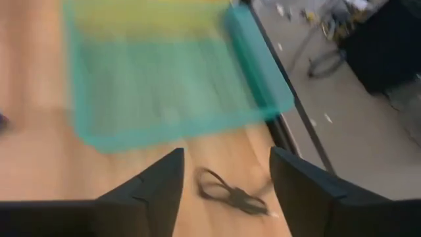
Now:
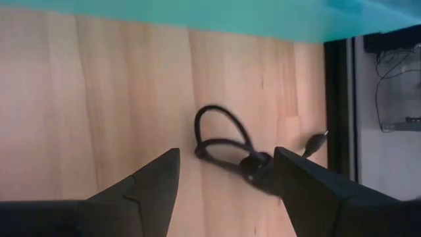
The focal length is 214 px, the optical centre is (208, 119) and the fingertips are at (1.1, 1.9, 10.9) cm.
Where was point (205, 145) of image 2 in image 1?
[203, 189]
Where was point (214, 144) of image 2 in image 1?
[206, 187]
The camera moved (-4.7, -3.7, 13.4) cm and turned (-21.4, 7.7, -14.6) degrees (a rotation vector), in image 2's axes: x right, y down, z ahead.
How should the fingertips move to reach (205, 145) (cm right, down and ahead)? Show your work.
In image 1: (203, 189)
Lens distortion: small
Without the rotation = (203, 189) rotated by (21.4, -7.7, 14.6) degrees = (168, 101)
Parallax in y = 101 - 145 = -44 px
Pixels from centre = 101 - 119 = -18 px
Depth = (focal length * move down - pixels from centre * move ahead) / parallax = (214 * (-3.7) - (-18) * 13.4) / (-44) = (-791.8 - (-241.2)) / (-44) = -550.6 / (-44) = 12.5 cm
Right of the camera = (x - centre x) * depth / focal length = (205 - 208) * 12.5 / 214 = -0.2 cm
Down from the camera = (y - centre y) * depth / focal length = (145 - 119) * 12.5 / 214 = 1.5 cm
Offset = (right, down, depth) - fingertips = (-0.2, 1.5, 12.5) - (1.1, 1.9, 10.9) = (-1.3, -0.4, 1.6) cm
Is that point where the fingertips would close? no
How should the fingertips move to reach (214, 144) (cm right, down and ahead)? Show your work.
In image 1: (206, 187)
Lens distortion: small
Without the rotation = (206, 187) rotated by (21.4, -7.7, 14.6) degrees = (171, 100)
Parallax in y = 100 - 144 = -44 px
Pixels from centre = 100 - 119 = -19 px
Depth = (focal length * move down - pixels from centre * move ahead) / parallax = (214 * (-3.7) - (-19) * 13.4) / (-44) = (-791.8 - (-254.6)) / (-44) = -537.2 / (-44) = 12.2 cm
Right of the camera = (x - centre x) * depth / focal length = (214 - 208) * 12.2 / 214 = 0.3 cm
Down from the camera = (y - centre y) * depth / focal length = (144 - 119) * 12.2 / 214 = 1.4 cm
Offset = (right, down, depth) - fingertips = (0.3, 1.4, 12.2) - (1.1, 1.9, 10.9) = (-0.8, -0.5, 1.3) cm
Is that point where the fingertips would close? maybe
